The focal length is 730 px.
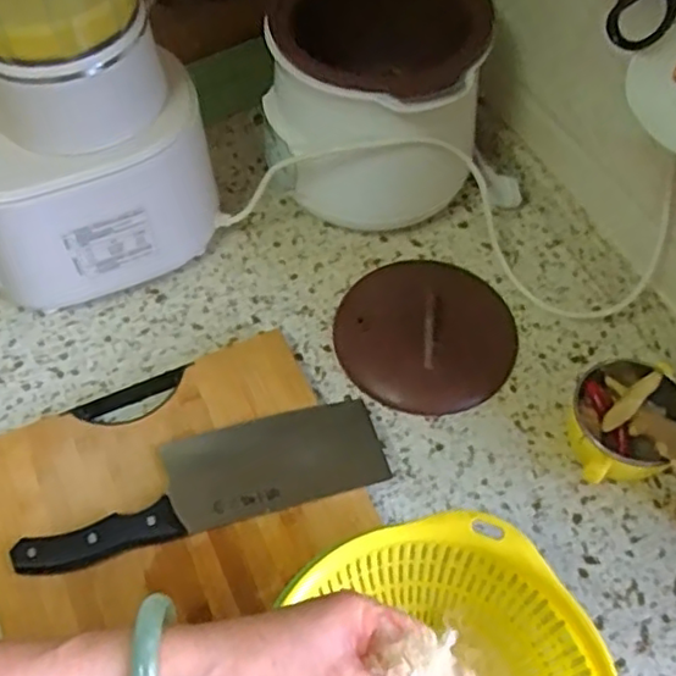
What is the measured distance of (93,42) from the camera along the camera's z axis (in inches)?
21.12

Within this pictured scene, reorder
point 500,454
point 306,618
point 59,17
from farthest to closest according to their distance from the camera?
point 500,454 → point 59,17 → point 306,618

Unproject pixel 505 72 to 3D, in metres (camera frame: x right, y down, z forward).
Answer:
(0.171, -0.271, 0.756)

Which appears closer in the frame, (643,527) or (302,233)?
(643,527)

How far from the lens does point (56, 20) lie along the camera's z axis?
51.2 cm

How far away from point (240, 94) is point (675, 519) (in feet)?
2.139

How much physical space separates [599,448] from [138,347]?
1.380ft

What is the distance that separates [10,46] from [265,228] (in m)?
0.313

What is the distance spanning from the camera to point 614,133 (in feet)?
2.143

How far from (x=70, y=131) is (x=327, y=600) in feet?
1.380

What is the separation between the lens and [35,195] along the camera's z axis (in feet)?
1.923

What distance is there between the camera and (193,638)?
0.337 m

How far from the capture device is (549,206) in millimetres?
757

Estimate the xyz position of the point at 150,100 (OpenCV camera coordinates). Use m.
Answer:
(-0.160, -0.203, 0.622)

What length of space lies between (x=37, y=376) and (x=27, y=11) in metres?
0.320

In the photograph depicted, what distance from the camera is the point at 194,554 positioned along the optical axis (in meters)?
0.568

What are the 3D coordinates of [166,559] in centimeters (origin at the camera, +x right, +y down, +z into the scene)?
(-13.4, 17.3, 56.5)

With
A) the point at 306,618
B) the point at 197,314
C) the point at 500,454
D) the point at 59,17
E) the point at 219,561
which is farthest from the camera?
the point at 197,314

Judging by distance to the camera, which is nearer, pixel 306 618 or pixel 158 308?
pixel 306 618

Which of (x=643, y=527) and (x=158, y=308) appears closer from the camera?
(x=643, y=527)

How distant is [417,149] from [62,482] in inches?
16.60

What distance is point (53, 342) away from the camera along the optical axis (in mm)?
694

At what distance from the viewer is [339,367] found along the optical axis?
685 millimetres
